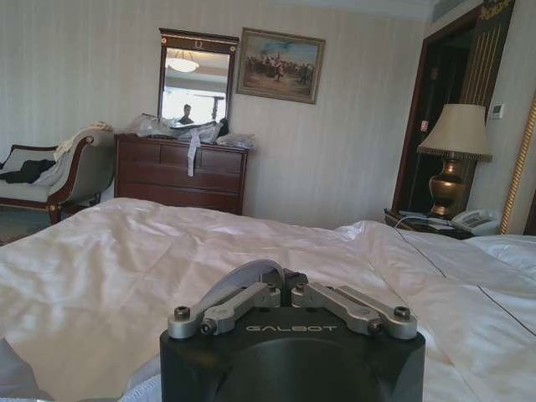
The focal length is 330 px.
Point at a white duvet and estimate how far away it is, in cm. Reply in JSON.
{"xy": [92, 286], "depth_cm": 69.1}
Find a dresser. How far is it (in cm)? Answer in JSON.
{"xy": [152, 167], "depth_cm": 290.7}
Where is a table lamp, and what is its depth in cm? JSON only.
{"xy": [456, 138], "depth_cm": 196.9}
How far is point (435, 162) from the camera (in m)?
3.20
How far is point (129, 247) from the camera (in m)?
0.95
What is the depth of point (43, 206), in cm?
269.0
